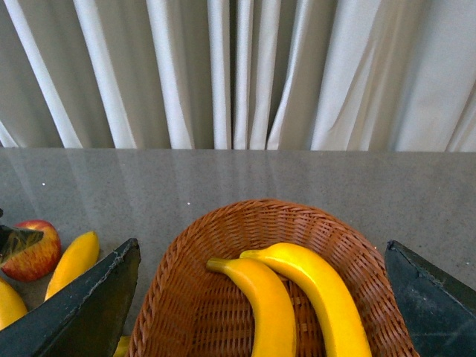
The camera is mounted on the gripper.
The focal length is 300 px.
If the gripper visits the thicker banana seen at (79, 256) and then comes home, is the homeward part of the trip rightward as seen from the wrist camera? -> Yes
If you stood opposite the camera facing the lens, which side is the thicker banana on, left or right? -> Right
